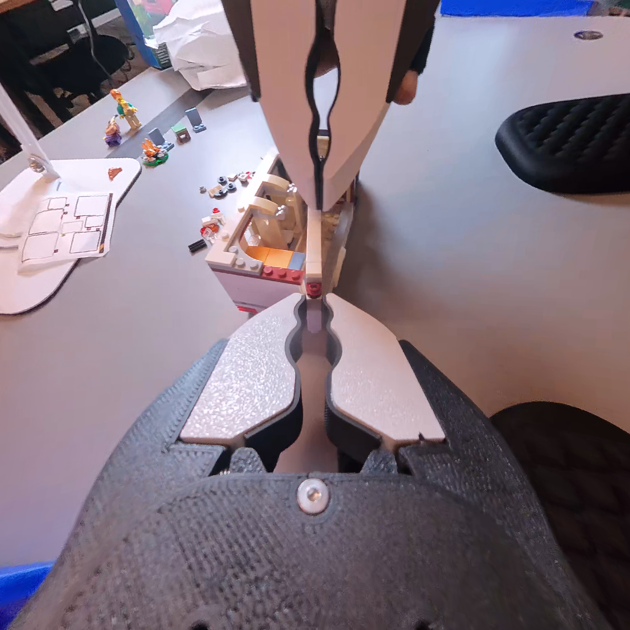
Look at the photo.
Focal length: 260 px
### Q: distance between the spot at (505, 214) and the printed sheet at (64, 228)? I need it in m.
My estimate is 0.42 m.

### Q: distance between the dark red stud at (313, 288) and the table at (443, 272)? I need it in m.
My estimate is 0.13 m.

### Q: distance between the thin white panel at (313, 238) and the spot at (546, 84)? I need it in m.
My estimate is 0.42 m.

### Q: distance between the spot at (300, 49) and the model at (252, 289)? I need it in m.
My estimate is 0.11 m.

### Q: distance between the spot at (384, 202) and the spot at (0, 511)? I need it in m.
My estimate is 0.35 m.

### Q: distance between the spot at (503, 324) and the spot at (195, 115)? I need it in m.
My estimate is 0.44 m.

